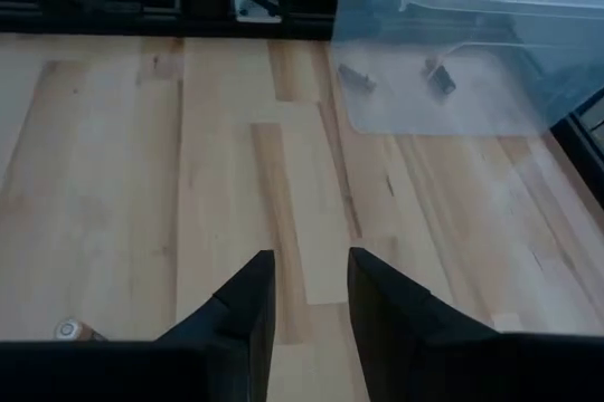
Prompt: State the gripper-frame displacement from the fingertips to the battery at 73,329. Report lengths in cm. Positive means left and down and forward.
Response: [11.3, 7.3, 5.8]

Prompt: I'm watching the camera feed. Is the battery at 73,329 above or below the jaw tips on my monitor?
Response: below

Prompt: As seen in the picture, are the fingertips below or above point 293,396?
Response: above

